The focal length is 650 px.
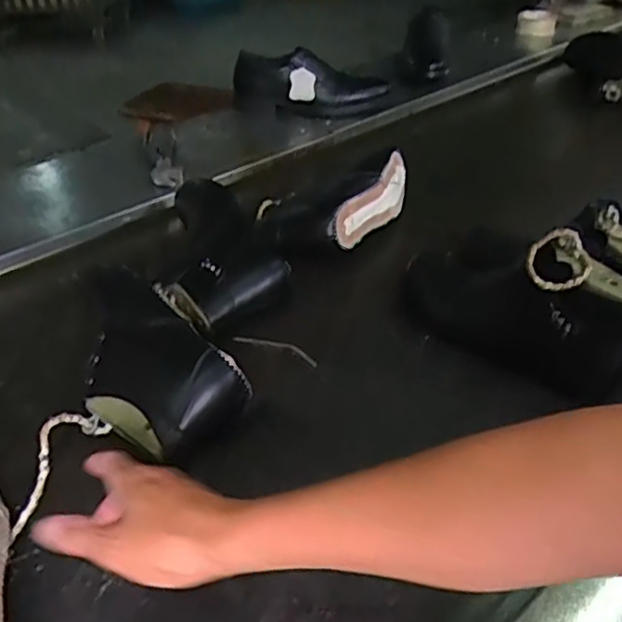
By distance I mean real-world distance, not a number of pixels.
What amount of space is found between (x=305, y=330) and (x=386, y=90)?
0.590 m

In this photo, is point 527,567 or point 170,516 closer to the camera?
point 527,567

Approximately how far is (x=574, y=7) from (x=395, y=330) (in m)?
1.229

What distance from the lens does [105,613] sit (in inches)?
18.41

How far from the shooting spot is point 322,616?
1.528 feet

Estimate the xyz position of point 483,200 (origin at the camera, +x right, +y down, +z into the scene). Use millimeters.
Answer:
(369, -238, 1395)

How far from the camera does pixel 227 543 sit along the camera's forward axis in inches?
14.84

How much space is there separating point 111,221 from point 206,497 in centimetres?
55.7

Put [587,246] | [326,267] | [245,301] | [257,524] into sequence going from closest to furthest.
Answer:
[257,524], [587,246], [245,301], [326,267]

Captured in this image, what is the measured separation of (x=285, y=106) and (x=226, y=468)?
711mm

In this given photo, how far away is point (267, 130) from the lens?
3.599 ft

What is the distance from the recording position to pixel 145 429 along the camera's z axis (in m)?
0.561

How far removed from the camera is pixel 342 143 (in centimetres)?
110.9

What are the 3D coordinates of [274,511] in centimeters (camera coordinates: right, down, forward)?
(-2.1, 11.7, 37.8)

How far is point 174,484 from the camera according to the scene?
0.413m

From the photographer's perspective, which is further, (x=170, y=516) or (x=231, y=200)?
(x=231, y=200)

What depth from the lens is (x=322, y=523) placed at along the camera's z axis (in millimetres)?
370

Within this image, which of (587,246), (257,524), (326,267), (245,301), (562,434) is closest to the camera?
(562,434)

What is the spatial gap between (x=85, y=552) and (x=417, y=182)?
3.666ft

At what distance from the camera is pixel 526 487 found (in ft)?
1.108

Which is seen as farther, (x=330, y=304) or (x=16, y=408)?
(x=330, y=304)

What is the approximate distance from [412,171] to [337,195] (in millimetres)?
599

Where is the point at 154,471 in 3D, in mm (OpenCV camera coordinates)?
(-102, 104, 423)
